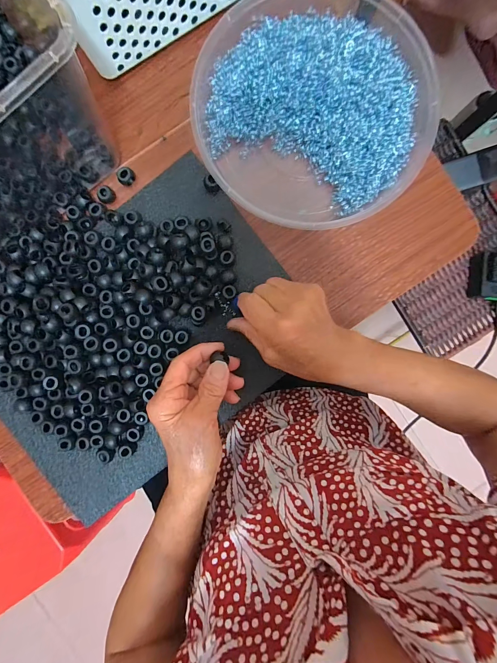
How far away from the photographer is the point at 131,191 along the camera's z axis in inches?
12.45

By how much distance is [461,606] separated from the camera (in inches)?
6.39

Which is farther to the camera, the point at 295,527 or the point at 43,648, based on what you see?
the point at 43,648

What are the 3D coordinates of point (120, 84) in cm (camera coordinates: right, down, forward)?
(-14.1, -27.0, 31.5)

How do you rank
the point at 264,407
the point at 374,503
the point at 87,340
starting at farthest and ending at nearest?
the point at 264,407 → the point at 87,340 → the point at 374,503

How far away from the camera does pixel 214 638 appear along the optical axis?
199mm

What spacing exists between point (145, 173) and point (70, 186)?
0.078 meters

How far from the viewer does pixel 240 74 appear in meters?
0.289

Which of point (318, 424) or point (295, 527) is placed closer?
point (295, 527)

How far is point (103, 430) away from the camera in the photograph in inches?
11.60

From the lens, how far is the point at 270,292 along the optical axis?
26.7cm

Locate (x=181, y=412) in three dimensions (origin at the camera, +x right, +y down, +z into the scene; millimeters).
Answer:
(-56, 68, 239)

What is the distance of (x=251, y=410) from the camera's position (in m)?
0.373

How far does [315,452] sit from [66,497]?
0.272 meters

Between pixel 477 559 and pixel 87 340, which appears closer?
pixel 477 559

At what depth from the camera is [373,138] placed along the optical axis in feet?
0.963

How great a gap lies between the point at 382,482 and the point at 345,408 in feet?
0.449

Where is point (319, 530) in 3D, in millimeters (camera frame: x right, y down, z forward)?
(57, 161, 239)

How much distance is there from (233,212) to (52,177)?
0.187 meters

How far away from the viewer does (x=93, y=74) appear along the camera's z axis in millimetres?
307

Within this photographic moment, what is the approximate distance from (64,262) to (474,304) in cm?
64.6

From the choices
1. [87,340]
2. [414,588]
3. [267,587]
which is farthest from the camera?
[87,340]

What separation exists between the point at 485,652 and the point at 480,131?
2.909ft
